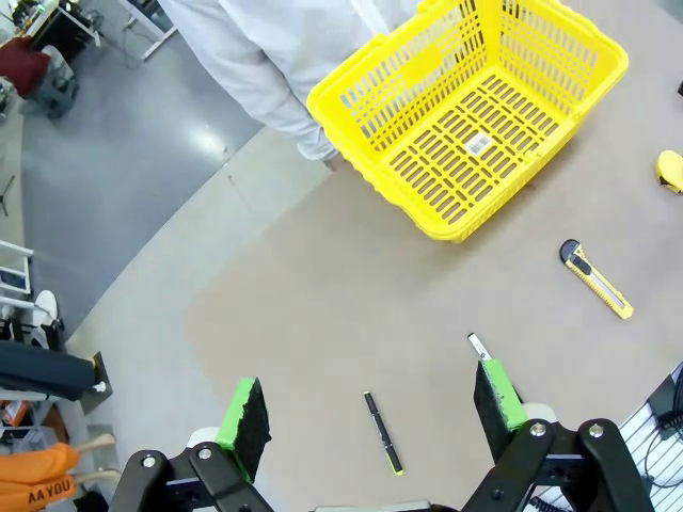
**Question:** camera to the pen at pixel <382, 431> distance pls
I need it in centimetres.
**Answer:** around 51.4 cm

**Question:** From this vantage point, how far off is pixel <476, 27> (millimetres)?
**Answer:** around 491 mm

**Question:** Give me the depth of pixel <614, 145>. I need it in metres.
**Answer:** around 0.482 m

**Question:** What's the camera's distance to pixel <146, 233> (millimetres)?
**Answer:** around 1990 mm

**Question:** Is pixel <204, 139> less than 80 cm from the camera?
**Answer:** no

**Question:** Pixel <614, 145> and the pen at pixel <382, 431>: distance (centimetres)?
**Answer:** around 56.5 cm

